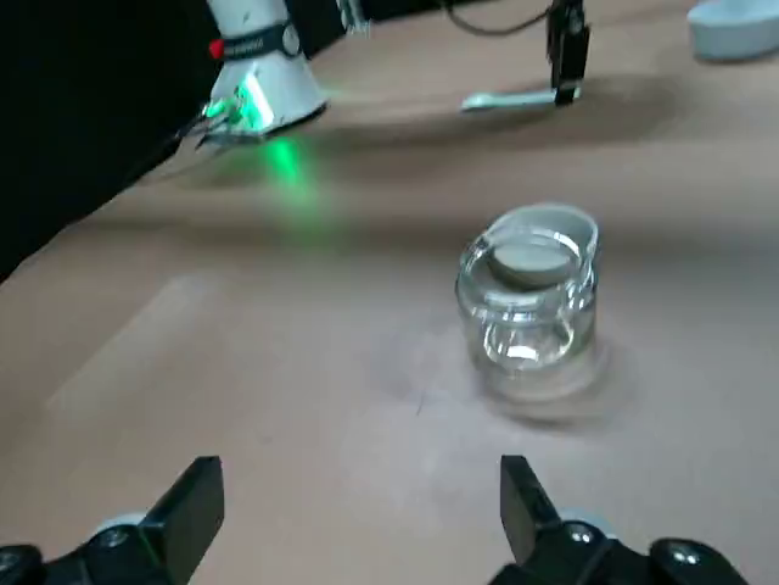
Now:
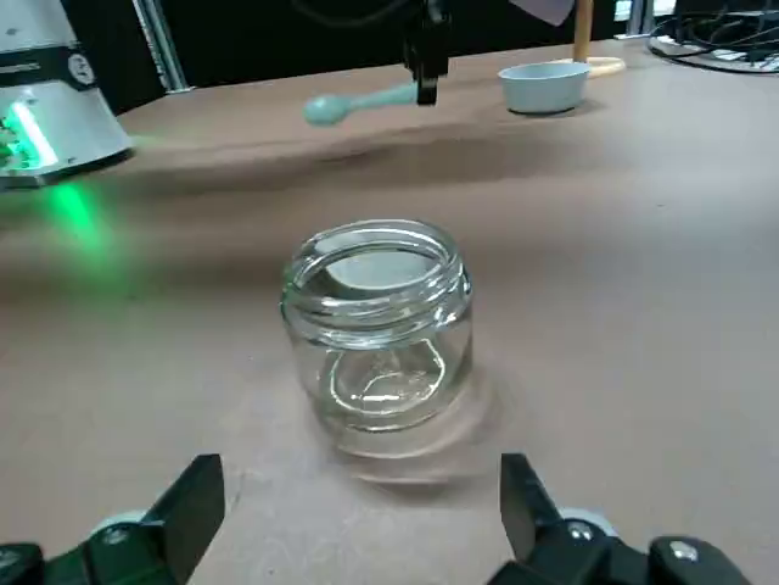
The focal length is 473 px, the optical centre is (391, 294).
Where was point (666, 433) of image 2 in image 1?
[745, 415]
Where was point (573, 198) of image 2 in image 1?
[736, 179]
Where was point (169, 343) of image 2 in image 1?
[371, 292]
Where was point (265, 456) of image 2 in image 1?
[439, 383]
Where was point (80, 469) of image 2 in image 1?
[325, 373]
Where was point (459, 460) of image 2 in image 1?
[572, 407]
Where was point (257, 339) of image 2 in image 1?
[433, 296]
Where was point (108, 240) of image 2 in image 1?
[318, 198]
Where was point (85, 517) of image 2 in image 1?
[333, 402]
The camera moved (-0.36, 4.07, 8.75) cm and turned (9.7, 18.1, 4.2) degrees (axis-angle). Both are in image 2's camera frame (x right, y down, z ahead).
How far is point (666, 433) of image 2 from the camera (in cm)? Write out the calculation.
In image 1: (745, 415)
Lens distortion: small
Without the rotation = (745, 415) rotated by (-9.7, -18.1, -4.2) degrees = (571, 459)
Parallax in x = 571 − 666 = -95 px
Pixels from centre = 571 − 391 = 180 px
Depth = (focal length × move right − pixels from centre × move ahead) ÷ parallax = (473 × (-0.36) − 180 × 8.75) ÷ (-95) = (-170.28 − 1575) ÷ (-95) = -1745.28 ÷ (-95) = 18.4 cm
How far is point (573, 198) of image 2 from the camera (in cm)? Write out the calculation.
In image 1: (736, 179)
Lens distortion: small
Without the rotation = (736, 179) rotated by (-9.7, -18.1, -4.2) degrees = (534, 257)
Parallax in y = 257 − 198 = 59 px
Pixels from centre = 257 − 294 = -37 px
Depth = (focal length × move down − pixels from centre × move ahead) ÷ parallax = (473 × 4.07 − (-37) × 8.75) ÷ 59 = (1925.11 − (-323.75)) ÷ 59 = 2248.86 ÷ 59 = 38.1 cm
